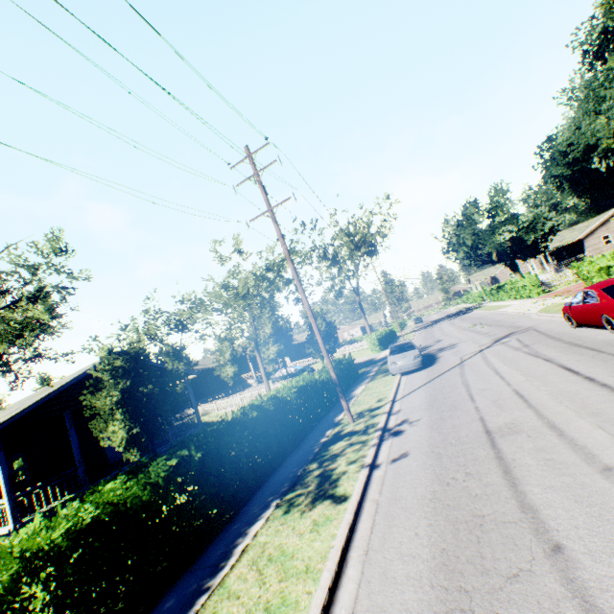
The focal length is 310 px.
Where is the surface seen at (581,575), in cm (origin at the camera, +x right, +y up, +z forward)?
(279, -272, 312)

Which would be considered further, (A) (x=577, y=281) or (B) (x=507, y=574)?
(A) (x=577, y=281)

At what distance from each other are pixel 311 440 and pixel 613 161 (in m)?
69.2

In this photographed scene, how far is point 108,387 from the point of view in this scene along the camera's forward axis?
11.8m

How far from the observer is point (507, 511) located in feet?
14.2

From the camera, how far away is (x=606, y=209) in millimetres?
67812

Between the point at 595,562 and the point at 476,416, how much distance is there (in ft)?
16.2

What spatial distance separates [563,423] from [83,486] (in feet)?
56.9

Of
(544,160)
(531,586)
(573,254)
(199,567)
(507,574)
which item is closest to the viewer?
(531,586)

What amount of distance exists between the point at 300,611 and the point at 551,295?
3277cm

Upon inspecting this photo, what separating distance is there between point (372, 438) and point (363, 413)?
10.2 feet

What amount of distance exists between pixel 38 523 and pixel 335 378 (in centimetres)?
849

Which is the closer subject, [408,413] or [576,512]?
[576,512]

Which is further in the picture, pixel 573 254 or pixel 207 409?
pixel 573 254

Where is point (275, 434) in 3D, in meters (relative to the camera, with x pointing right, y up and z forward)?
(-1.06, -4.34, 10.48)

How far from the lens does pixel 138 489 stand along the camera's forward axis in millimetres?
5793

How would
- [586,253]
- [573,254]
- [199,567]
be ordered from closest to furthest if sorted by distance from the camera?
[199,567] → [586,253] → [573,254]

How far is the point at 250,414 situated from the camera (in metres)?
9.90

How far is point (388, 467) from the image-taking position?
7.05 meters

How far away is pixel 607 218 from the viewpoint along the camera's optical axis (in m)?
46.1

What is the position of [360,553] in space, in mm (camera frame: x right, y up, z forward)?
(809, -3739, 4664)

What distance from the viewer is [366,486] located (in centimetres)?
655

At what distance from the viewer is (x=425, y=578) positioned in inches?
149
